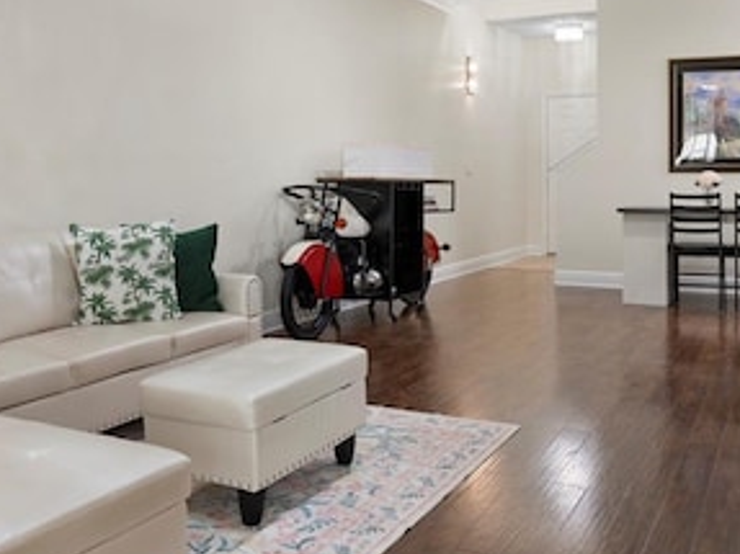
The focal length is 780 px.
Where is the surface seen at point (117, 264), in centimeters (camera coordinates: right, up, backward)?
(-120, 7, -378)

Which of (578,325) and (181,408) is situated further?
(578,325)

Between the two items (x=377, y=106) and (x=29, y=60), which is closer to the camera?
(x=29, y=60)

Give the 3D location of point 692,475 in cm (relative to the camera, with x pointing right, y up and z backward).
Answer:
(121, -73, -298)

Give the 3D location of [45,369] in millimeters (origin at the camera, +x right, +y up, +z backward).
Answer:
(-1233, -340, -3079)

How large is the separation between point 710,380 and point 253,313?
2.49 m

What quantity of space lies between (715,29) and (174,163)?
5.21m

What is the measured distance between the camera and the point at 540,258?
9899mm

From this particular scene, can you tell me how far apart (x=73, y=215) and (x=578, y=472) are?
2.83 meters

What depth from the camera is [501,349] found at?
202 inches

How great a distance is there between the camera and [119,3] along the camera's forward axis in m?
4.32

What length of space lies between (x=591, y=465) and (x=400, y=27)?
16.8ft

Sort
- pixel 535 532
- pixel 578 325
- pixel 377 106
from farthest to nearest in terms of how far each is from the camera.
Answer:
pixel 377 106 > pixel 578 325 > pixel 535 532

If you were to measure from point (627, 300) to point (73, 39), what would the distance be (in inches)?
190

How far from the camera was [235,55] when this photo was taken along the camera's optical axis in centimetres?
517

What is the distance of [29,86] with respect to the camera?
3.89 m

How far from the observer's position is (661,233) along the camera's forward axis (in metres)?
6.57

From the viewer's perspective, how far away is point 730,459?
123 inches

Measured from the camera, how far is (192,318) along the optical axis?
3915 millimetres

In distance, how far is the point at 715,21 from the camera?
22.9 feet

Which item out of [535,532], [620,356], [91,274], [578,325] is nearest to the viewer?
[535,532]

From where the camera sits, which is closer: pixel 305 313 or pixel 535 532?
pixel 535 532

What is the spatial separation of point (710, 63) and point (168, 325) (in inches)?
225
